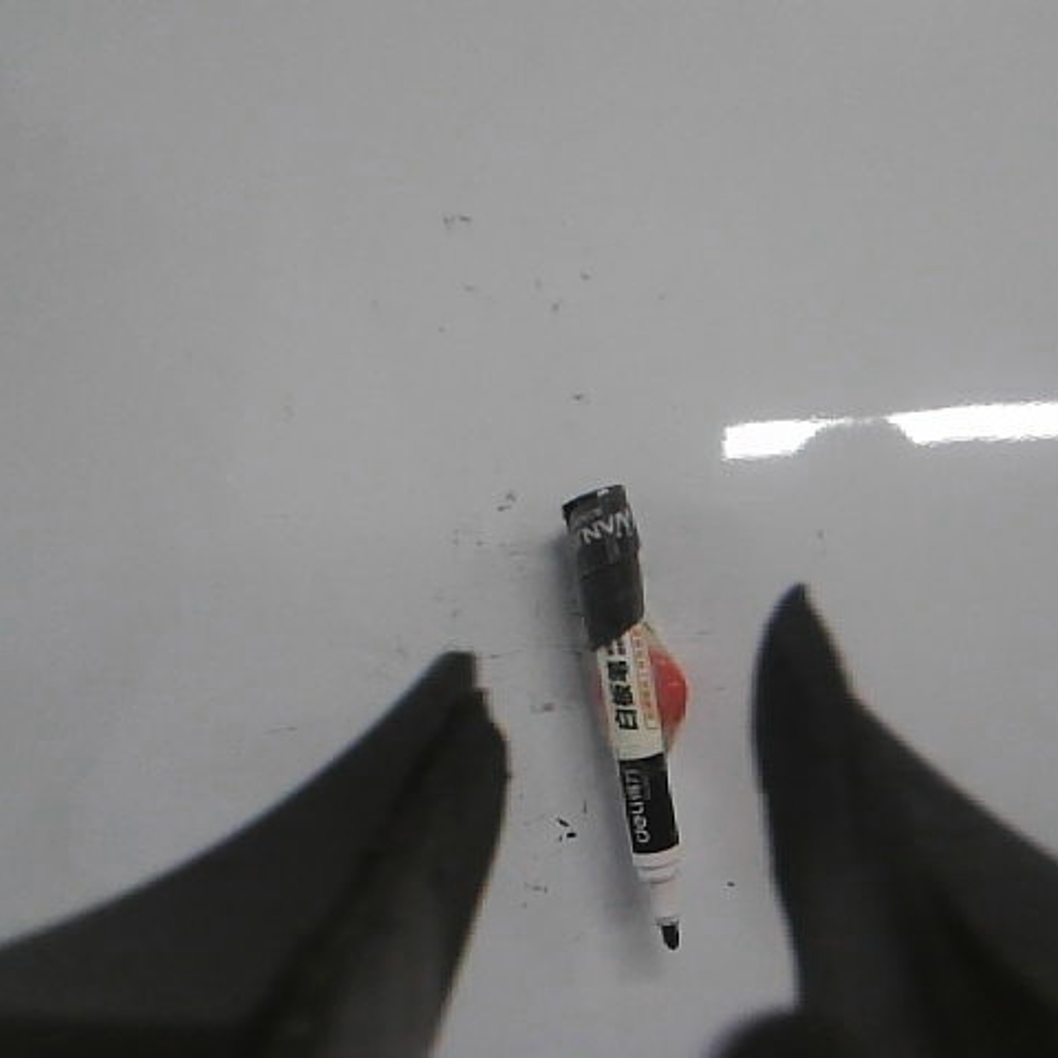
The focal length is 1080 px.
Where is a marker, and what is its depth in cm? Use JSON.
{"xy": [640, 677], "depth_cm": 32.3}
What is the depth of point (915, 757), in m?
0.10
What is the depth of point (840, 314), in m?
0.35
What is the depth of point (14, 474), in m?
0.35
